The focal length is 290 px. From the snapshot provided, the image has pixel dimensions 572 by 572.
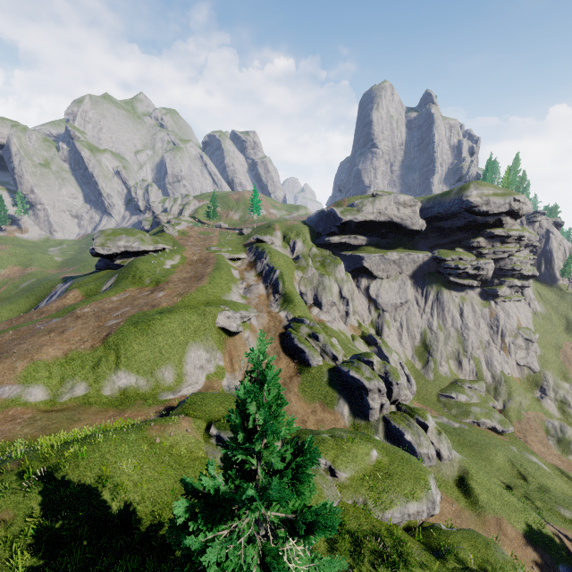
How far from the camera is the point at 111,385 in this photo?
27.1 metres

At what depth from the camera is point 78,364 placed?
27391 millimetres

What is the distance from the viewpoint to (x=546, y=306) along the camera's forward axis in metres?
70.2

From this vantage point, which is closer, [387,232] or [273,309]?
[273,309]

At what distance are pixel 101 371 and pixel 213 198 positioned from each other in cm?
6011

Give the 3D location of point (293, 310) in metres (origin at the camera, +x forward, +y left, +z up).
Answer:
(42.59, -1.13, -3.66)

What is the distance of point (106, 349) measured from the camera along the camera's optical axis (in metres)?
28.9

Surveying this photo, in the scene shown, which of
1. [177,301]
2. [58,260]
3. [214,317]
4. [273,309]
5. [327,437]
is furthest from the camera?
[58,260]

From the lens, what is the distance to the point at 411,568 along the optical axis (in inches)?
543

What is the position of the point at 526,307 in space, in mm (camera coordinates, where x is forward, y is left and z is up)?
(68812, -57953, -5053)

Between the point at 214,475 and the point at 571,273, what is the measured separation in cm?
9672

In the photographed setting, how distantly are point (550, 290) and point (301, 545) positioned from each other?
93.1m

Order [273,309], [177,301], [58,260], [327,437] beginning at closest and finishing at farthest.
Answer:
[327,437] < [177,301] < [273,309] < [58,260]

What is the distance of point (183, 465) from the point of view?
18.5 m

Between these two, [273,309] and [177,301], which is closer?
[177,301]

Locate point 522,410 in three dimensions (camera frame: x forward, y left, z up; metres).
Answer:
(53.66, -44.35, -23.39)

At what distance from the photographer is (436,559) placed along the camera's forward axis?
14.8m

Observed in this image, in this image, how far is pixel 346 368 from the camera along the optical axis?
3200cm

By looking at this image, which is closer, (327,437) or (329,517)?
(329,517)

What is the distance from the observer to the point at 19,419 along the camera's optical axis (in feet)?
72.4

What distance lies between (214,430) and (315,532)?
1503 cm

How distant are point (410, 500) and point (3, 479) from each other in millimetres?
22067

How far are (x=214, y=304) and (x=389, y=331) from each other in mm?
39755
